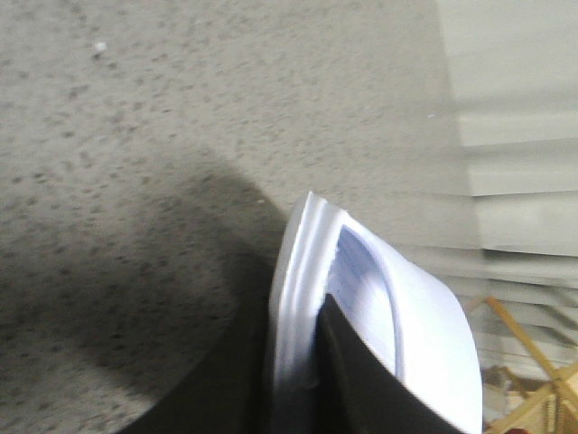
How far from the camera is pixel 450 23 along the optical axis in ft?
1.655

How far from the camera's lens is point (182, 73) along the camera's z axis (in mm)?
167

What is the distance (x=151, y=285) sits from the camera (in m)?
0.157

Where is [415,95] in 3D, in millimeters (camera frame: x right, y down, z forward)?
(123, -101, 437)

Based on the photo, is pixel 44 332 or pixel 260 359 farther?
pixel 44 332

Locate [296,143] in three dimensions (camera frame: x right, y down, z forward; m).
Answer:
(0.004, -0.030, 0.242)

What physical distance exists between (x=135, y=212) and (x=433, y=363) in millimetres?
109

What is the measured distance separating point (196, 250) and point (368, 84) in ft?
0.681

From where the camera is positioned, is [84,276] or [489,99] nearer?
[84,276]

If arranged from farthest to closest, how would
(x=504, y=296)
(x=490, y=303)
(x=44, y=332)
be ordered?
(x=504, y=296) > (x=490, y=303) > (x=44, y=332)

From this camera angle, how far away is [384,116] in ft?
1.186

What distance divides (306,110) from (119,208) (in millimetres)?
134

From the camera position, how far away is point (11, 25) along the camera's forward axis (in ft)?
0.377

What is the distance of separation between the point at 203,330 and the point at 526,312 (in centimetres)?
115.3

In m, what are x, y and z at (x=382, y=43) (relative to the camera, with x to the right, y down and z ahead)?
(0.073, -0.122, 0.351)

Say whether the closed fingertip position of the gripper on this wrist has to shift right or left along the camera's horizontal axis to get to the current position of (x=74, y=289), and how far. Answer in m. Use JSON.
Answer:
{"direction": "left", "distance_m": 0.063}

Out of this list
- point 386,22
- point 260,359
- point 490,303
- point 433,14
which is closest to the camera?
point 260,359

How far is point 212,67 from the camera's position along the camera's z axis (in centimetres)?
18.2

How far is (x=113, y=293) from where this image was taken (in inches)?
5.66

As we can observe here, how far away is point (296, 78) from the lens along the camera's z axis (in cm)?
24.0

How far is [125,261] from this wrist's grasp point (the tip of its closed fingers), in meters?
0.063

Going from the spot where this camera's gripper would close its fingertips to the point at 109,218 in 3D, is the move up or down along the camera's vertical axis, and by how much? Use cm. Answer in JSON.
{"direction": "up", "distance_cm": 2.7}

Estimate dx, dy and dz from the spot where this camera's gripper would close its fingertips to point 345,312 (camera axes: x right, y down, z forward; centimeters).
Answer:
(2.0, 0.8, 4.4)

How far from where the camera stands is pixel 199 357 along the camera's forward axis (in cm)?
17.9

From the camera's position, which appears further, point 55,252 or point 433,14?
point 433,14

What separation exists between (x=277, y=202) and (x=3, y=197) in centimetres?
13.1

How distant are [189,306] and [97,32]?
0.101 meters
